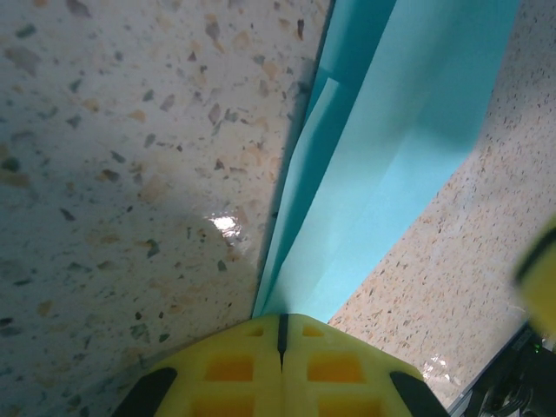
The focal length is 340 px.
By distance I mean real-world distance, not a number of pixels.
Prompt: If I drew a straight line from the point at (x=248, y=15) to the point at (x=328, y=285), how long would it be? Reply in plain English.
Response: Estimated: 75 millimetres.

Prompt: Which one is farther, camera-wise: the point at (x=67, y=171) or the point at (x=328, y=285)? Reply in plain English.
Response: The point at (x=328, y=285) is farther.

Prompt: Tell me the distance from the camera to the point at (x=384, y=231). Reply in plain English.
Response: It's 115 millimetres away.

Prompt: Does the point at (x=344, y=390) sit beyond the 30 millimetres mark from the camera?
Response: yes

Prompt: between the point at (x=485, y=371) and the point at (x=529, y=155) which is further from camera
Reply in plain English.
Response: The point at (x=485, y=371) is farther.

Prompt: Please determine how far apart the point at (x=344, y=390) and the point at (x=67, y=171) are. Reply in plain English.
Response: Around 57 millimetres.

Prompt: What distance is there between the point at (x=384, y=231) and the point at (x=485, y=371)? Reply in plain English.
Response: About 277 millimetres.

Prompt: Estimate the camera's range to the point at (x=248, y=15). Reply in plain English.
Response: I'd estimate 61 millimetres.

